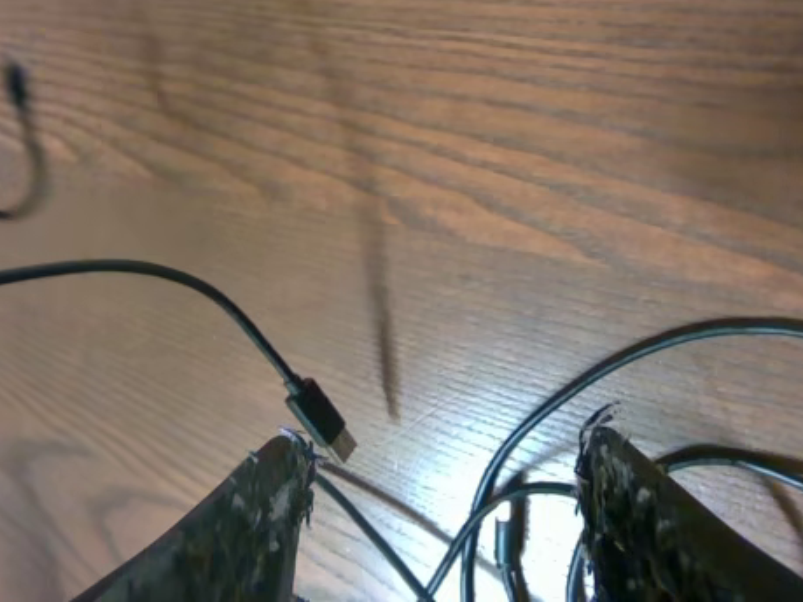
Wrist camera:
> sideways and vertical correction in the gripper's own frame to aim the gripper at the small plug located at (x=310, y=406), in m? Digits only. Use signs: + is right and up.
-0.06, -0.09
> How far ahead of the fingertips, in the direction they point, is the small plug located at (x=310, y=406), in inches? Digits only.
6
